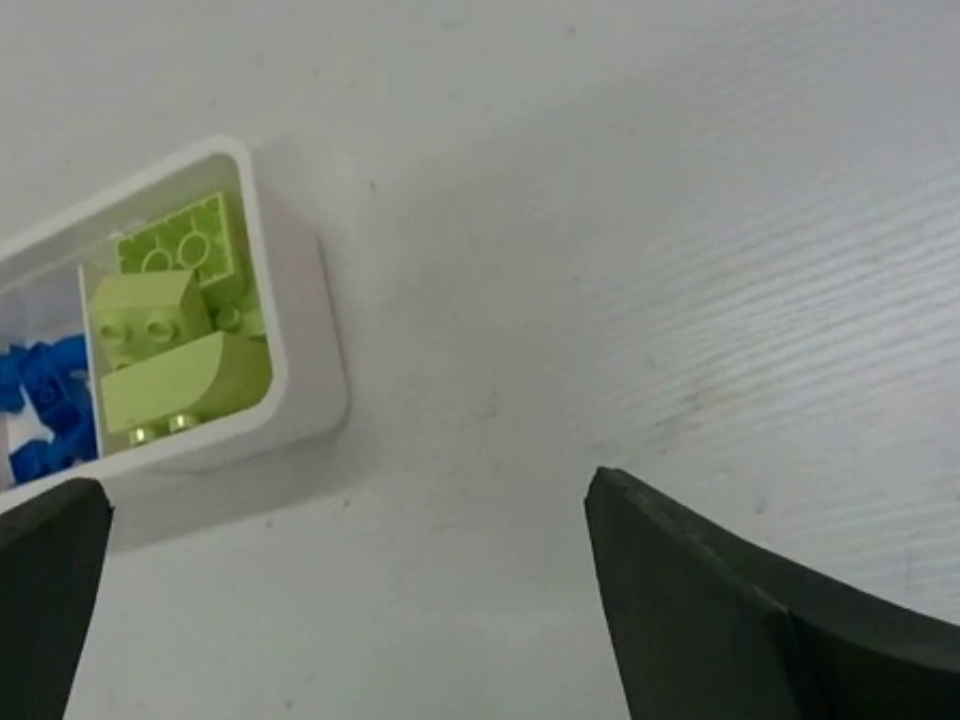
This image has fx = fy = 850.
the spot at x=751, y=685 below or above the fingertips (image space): Below
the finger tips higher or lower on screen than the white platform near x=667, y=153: Lower
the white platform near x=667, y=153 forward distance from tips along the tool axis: 14.7 centimetres
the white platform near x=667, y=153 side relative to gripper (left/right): Right
